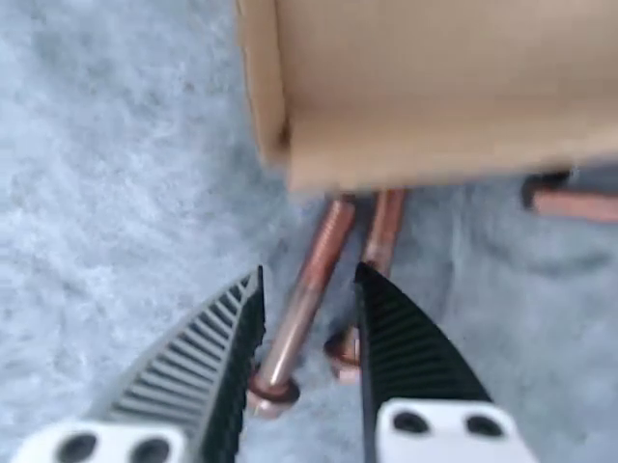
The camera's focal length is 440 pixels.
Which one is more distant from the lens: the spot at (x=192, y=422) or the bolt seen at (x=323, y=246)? the bolt seen at (x=323, y=246)
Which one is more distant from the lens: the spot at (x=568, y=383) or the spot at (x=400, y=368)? the spot at (x=568, y=383)
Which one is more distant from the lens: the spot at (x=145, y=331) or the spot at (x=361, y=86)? the spot at (x=145, y=331)
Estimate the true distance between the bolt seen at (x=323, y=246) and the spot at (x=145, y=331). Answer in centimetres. roughly 6.9 cm
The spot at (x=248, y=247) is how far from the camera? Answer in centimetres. roughly 13.7 cm
